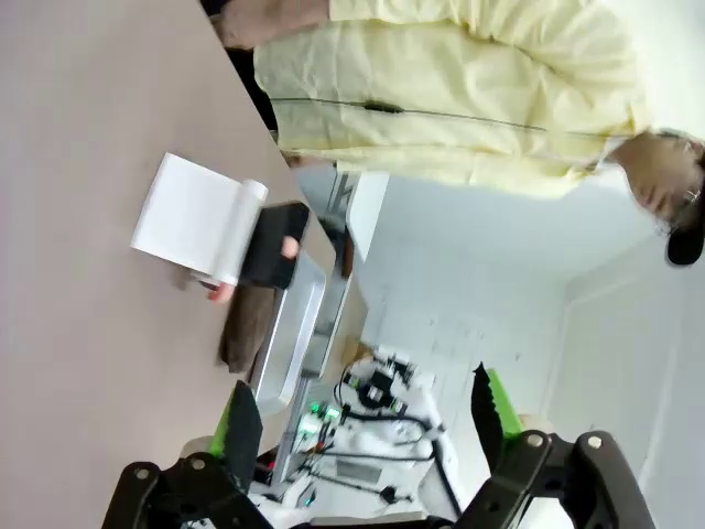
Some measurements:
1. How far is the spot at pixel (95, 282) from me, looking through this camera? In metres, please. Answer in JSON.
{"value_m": 0.303}
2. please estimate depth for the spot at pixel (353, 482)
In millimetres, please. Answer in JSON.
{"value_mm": 2753}
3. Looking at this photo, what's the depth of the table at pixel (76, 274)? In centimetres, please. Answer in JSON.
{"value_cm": 27.8}
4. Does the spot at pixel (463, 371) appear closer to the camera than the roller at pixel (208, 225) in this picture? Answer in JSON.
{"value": false}
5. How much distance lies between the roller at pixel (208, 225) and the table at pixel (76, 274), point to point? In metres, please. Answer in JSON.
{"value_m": 0.144}
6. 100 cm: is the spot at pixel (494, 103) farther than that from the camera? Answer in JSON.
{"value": false}
